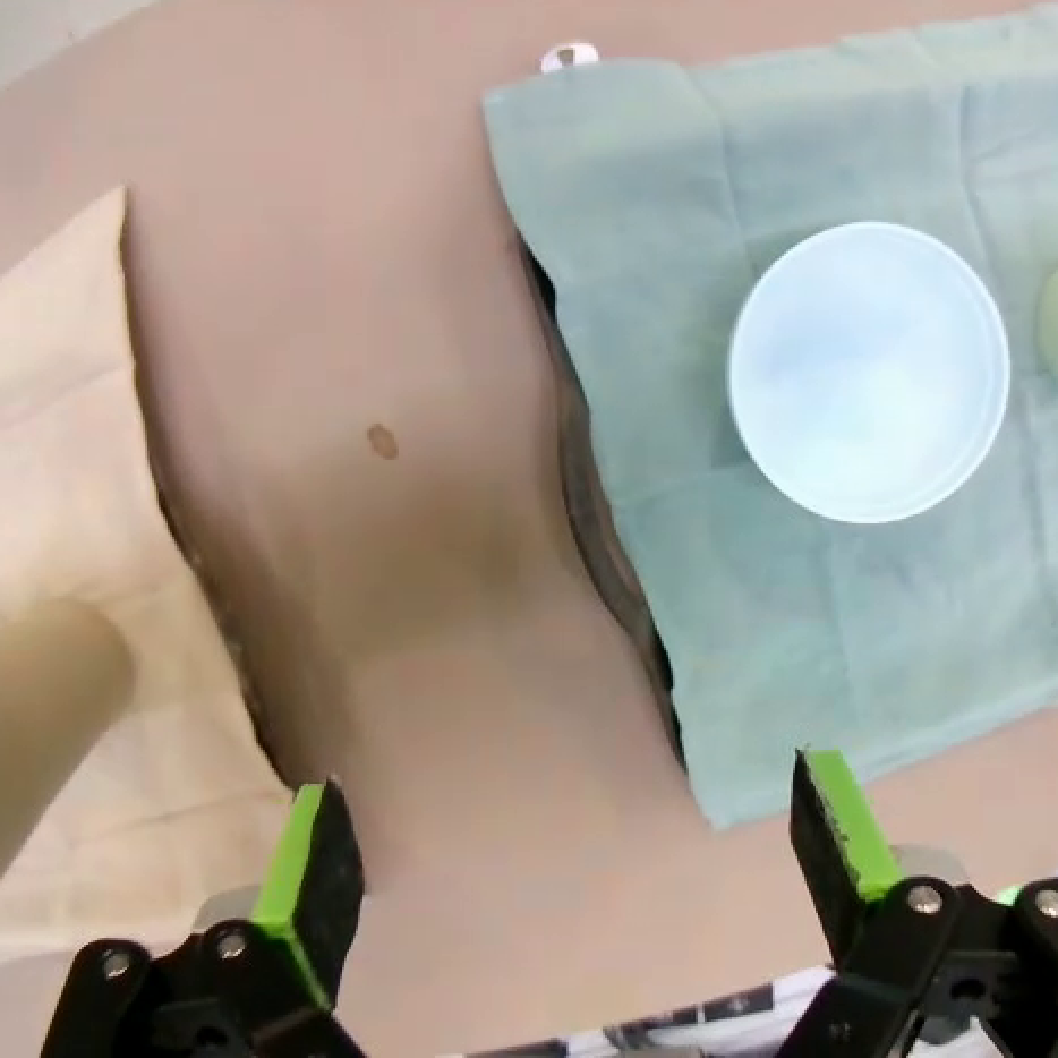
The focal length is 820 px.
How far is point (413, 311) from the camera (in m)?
0.330
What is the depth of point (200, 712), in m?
0.349
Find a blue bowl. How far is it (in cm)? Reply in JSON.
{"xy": [873, 372], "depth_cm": 29.9}
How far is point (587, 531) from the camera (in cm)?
32.3
